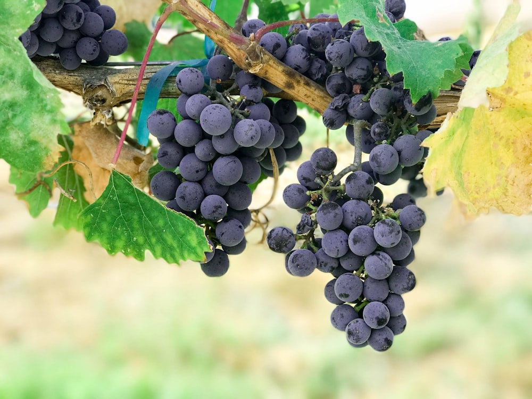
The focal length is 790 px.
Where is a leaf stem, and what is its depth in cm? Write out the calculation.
Position in the image: (140, 81)
Opposite edges: (113, 165), (167, 6)
Size in pixels = sqrt((167 - 113)^2 + (165 - 6)^2) = 168 px
Actual size ≈ 8.2 cm
Depth = focal length * actual size / size in pixels = 790 * 8.2 / 168 = 38.6 cm
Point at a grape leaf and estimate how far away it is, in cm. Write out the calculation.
Position in the image: (140, 225)
Opposite edges: (89, 206), (208, 249)
Size in pixels = sqrt((208 - 89)^2 + (249 - 206)^2) = 127 px
Actual size ≈ 6.3 cm
Depth = focal length * actual size / size in pixels = 790 * 6.3 / 127 = 39.2 cm
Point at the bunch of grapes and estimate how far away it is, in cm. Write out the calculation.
Position in the image: (221, 151)
Opposite edges: (205, 273), (233, 64)
Size in pixels = sqrt((233 - 205)^2 + (273 - 64)^2) = 211 px
Actual size ≈ 10.4 cm
Depth = focal length * actual size / size in pixels = 790 * 10.4 / 211 = 38.9 cm
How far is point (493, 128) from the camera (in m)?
0.383
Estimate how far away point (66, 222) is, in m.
0.517
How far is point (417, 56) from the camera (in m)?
0.368
